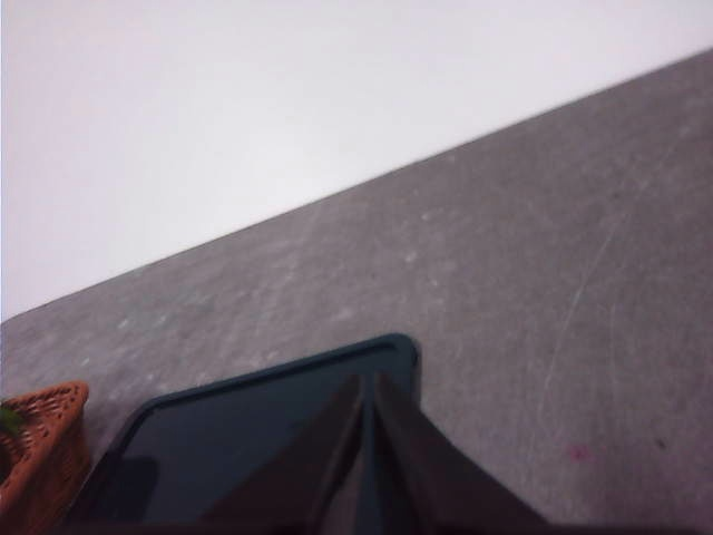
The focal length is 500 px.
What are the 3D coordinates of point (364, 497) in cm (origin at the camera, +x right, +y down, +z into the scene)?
(-0.1, 12.7, 27.7)

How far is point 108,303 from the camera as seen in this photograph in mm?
771

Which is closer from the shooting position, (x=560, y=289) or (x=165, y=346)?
(x=560, y=289)

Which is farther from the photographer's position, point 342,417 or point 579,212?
point 579,212

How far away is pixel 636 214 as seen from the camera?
39.8cm

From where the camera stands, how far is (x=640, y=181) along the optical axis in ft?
1.431

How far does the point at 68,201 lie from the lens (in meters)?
0.822

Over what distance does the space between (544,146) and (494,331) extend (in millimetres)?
315

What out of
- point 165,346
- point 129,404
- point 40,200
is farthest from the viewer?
point 40,200

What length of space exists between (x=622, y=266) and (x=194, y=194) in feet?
2.089

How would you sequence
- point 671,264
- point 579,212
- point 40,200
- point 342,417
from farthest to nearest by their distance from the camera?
point 40,200 > point 579,212 > point 671,264 > point 342,417

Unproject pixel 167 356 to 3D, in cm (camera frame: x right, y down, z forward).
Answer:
(-20.9, 9.5, 53.3)

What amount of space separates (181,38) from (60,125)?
0.243 meters

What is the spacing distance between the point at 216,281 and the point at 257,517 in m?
0.620

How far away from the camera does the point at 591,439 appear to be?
0.836 ft

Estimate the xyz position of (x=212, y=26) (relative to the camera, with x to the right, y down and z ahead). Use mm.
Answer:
(-203, -317, 669)

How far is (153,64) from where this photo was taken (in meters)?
0.701

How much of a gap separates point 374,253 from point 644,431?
326mm

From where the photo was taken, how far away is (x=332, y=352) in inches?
15.61

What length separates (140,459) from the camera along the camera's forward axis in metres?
0.390

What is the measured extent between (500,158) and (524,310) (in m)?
0.299

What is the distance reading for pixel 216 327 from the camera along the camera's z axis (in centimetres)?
54.3

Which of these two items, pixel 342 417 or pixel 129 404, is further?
pixel 129 404
